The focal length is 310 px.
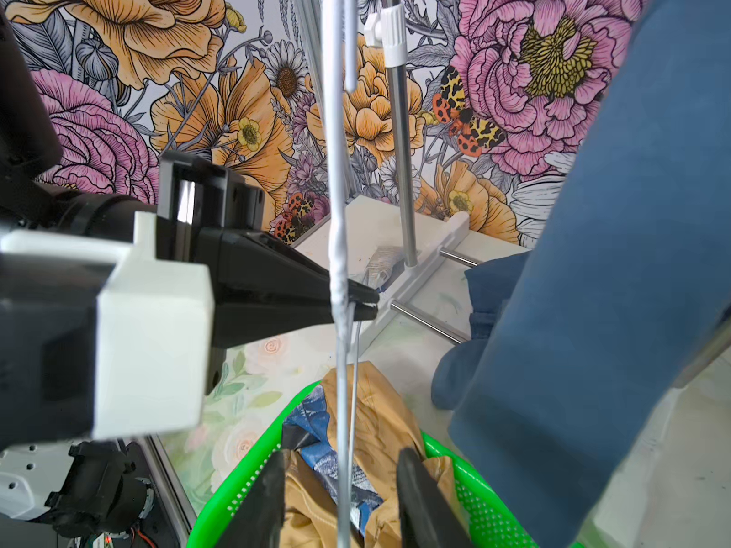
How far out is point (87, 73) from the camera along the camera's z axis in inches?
16.85

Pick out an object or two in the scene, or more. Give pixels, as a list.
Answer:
- white hanger [338, 214]

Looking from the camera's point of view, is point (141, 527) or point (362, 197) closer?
point (141, 527)

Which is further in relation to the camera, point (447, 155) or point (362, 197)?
point (362, 197)

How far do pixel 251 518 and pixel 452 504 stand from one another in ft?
0.978

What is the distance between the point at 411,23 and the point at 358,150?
0.305m

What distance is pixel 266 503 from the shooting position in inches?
2.62

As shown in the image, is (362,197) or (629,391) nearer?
(629,391)

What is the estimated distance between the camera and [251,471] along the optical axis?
34.4cm

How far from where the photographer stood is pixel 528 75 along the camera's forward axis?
50.1cm

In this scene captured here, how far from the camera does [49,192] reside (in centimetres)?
13.6

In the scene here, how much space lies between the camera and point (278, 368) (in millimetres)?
535

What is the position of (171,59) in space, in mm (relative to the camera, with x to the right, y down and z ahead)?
(-327, -335, 502)

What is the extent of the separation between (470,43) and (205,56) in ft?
1.492

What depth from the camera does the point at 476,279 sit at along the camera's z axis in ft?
1.935

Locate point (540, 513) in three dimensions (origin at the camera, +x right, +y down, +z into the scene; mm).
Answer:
(82, 106, 148)

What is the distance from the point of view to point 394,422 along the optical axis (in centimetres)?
34.5

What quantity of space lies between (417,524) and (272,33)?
76.9cm
